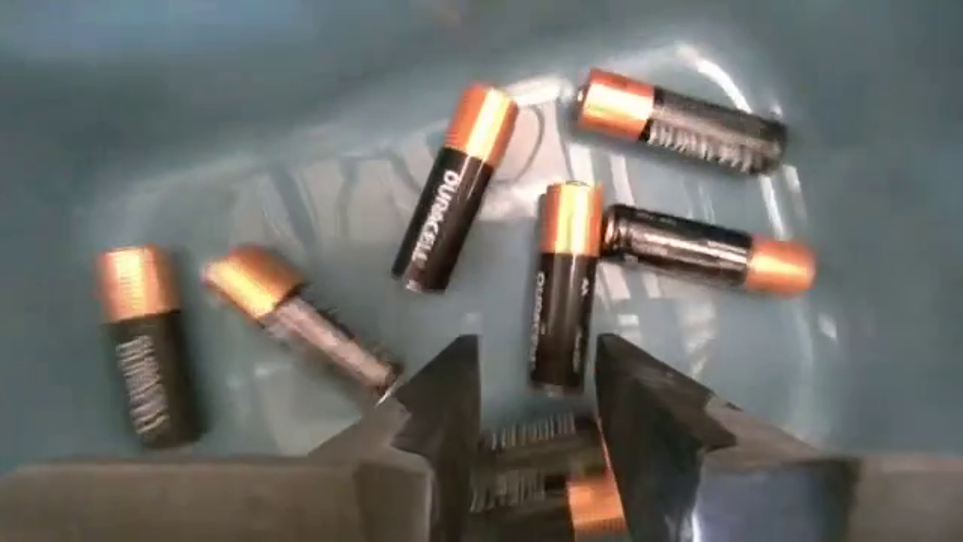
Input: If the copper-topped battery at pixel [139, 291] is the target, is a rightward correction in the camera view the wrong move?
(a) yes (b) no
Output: (a)
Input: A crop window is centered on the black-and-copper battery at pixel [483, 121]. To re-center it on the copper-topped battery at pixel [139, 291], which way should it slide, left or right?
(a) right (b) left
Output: (b)
